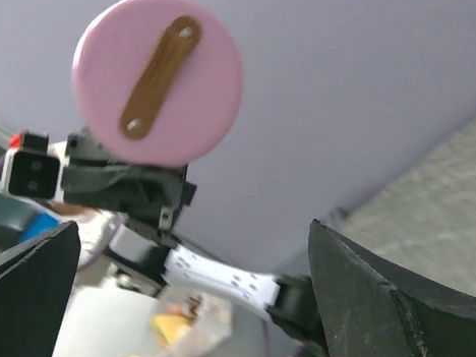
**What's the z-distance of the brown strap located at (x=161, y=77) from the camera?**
~24.1 centimeters

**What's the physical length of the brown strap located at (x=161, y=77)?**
~8.3 centimeters

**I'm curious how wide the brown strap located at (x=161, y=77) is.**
~1.8 centimeters

